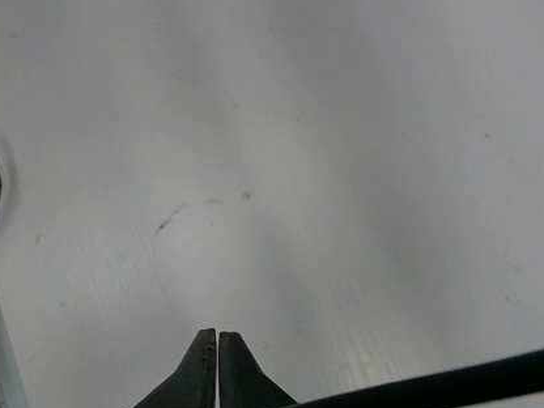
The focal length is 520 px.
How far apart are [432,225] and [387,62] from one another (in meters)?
0.111

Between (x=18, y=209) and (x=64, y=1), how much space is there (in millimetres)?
151

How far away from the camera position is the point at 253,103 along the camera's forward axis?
0.340m

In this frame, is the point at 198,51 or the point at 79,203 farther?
the point at 198,51

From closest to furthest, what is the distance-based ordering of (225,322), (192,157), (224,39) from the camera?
(225,322), (192,157), (224,39)

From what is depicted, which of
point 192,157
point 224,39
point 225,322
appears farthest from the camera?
point 224,39

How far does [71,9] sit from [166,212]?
16.2 centimetres

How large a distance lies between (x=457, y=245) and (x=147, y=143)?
0.202 meters

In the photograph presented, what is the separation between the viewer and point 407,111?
0.341 metres

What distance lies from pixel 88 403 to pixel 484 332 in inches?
9.29

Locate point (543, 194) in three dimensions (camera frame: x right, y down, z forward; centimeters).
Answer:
(16.4, -0.5, 33.0)

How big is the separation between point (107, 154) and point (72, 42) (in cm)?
8.7

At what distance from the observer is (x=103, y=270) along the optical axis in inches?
12.11

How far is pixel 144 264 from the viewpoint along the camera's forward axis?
309 millimetres

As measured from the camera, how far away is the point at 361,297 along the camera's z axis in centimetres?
30.8

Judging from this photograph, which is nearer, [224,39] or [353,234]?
[353,234]

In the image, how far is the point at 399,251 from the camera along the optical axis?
1.039 ft

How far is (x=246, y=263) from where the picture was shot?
0.311m

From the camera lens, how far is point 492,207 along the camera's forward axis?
326 millimetres

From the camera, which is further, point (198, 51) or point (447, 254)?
point (198, 51)

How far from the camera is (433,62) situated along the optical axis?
0.351 meters

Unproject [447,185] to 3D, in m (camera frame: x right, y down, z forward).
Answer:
(0.107, -0.011, 0.329)

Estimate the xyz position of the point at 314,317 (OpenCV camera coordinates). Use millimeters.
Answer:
(25, 67, 304)
